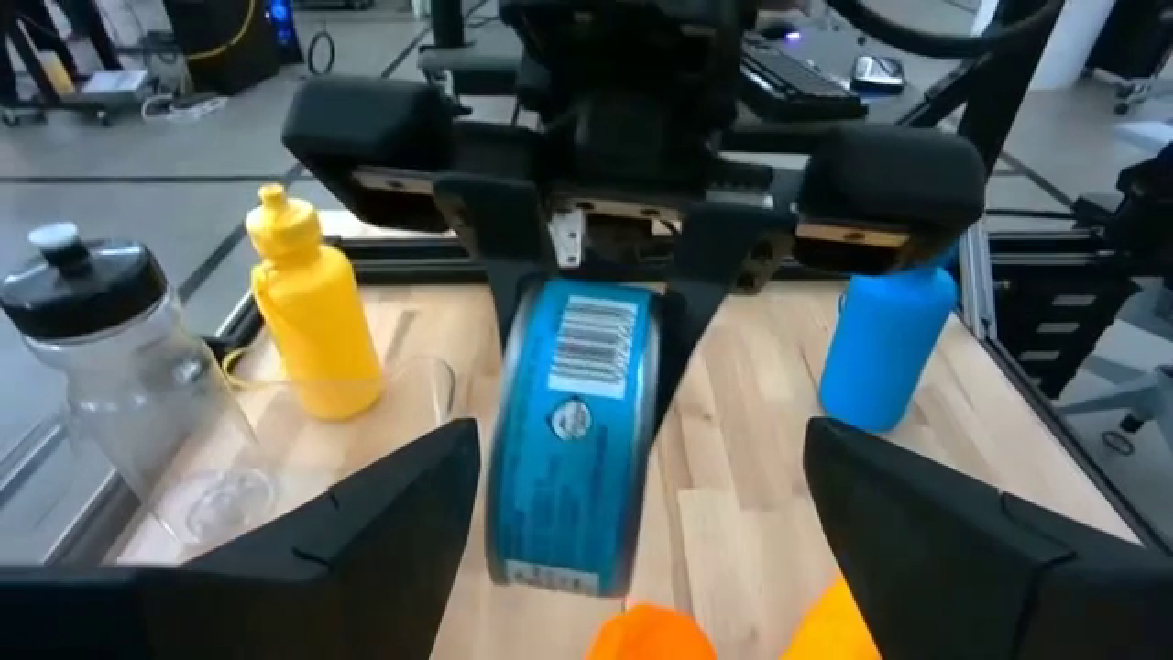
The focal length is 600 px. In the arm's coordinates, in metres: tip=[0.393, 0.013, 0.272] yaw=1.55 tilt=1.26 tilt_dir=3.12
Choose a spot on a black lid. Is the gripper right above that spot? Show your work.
Black lid: at (87, 285)
Spot straight below the gripper: (641, 524)
Gap right in the picture ≈ -0.265 m
Gap up in the picture ≈ 0.174 m
Picture right, in the arm's axes = (cos(yaw), sin(yaw)) = (cos(1.55), sin(1.55)) = (0.021, 1.000)
Picture up, in the arm's axes = (-sin(yaw), cos(yaw)) = (-1.000, 0.021)
Move = gap right * picture right + gap up * picture up = -0.265 * (0.021, 1.000) + 0.174 * (-1.000, 0.021) = (-0.180, -0.261) m
Target = tip + move = (0.393, 0.013) + (-0.180, -0.261) = (0.213, -0.248) m
Distance to move = sqrt((-0.180)^2 + (-0.261)^2) = 0.317 m
Lined up (within 0.02 m)? 0.317 >= 0.02, so no
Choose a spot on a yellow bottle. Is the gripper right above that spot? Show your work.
Yellow bottle: at (303, 275)
Spot straight below the gripper: (641, 524)
Gap right in the picture ≈ -0.223 m
Gap up in the picture ≈ 0.292 m
Picture right, in the arm's axes = (cos(yaw), sin(yaw)) = (cos(1.55), sin(1.55)) = (0.021, 1.000)
Picture up, in the arm's axes = (-sin(yaw), cos(yaw)) = (-1.000, 0.021)
Move = gap right * picture right + gap up * picture up = -0.223 * (0.021, 1.000) + 0.292 * (-1.000, 0.021) = (-0.297, -0.217) m
Target = tip + move = (0.393, 0.013) + (-0.297, -0.217) = (0.096, -0.204) m
Distance to move = sqrt((-0.297)^2 + (-0.217)^2) = 0.368 m
Lined up (within 0.02 m)? 0.368 >= 0.02, so no
